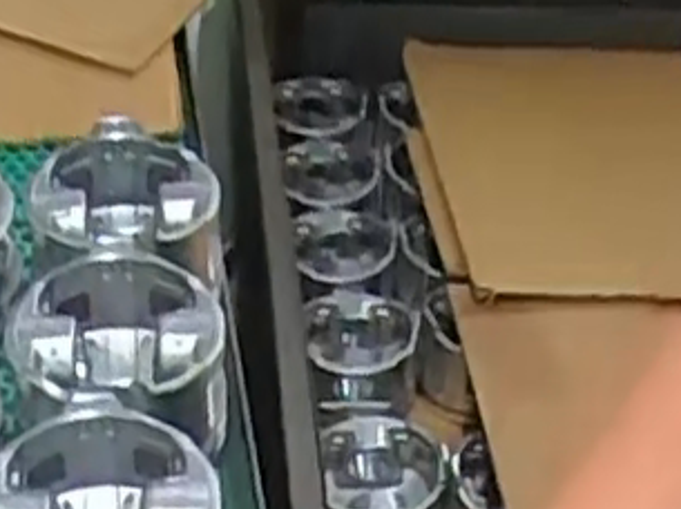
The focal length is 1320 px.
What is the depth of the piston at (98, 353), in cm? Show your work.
Edge pixels: (3, 345), (226, 345)
Physical span ≈ 10.9 cm
Span in pixels = 226 - 3 = 223 px
Distance from the camera = focal length · physical span / span in pixels = 1320 · 10.9 / 223 = 64.5 cm
